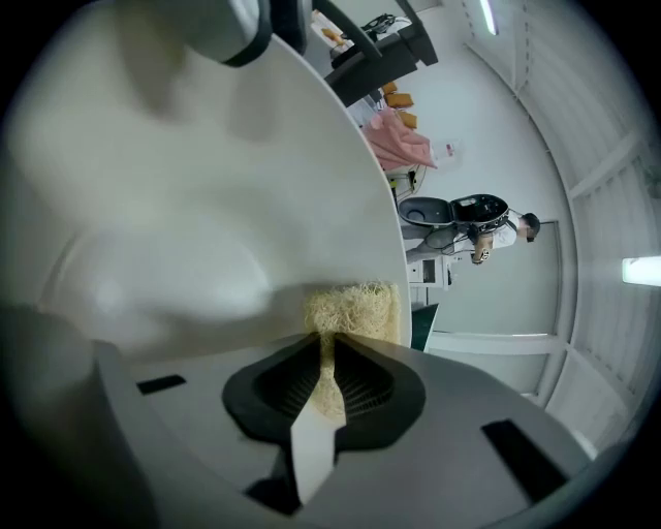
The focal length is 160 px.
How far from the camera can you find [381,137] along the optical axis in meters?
1.31

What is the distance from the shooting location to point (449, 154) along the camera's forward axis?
173.5 cm

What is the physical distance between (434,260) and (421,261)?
0.504ft

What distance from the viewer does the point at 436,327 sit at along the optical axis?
208.4 centimetres

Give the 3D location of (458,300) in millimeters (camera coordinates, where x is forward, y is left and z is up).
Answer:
(1886, -1889, -618)

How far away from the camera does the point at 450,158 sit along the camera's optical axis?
5.836ft

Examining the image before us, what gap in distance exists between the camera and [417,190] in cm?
220.4

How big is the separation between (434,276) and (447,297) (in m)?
0.66

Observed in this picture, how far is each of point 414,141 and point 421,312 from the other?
221.7 cm

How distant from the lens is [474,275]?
1743mm

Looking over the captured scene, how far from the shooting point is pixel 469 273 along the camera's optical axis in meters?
1.79

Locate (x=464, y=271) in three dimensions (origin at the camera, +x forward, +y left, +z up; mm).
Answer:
(1838, -1931, -184)

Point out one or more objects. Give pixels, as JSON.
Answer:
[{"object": "sponge", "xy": [352, 310]}]

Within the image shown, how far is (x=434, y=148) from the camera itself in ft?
6.16

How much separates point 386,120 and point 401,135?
335 millimetres
